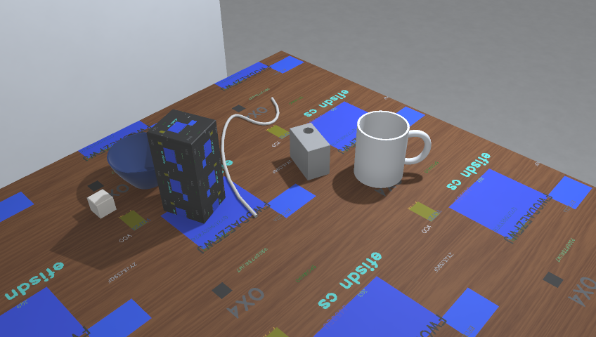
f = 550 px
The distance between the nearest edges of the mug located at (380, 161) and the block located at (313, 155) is 0.038 metres.
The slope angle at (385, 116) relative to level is 90°.
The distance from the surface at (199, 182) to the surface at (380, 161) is 0.258 metres.
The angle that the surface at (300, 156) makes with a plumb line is 0°.
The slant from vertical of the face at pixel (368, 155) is 0°.
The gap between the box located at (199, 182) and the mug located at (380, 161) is 0.199 metres.
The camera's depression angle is 39°.
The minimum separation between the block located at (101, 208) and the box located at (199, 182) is 0.068 metres.
